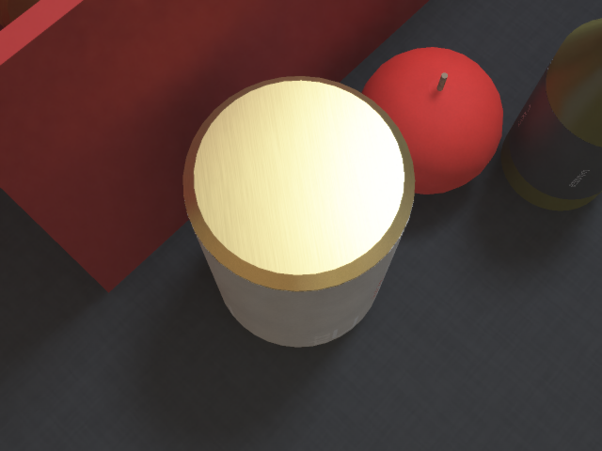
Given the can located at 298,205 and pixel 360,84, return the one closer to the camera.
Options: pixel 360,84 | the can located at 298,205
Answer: the can located at 298,205
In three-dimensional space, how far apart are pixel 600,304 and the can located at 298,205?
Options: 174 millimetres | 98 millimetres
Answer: 174 millimetres
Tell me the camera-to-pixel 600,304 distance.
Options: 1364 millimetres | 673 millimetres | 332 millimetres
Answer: 332 millimetres
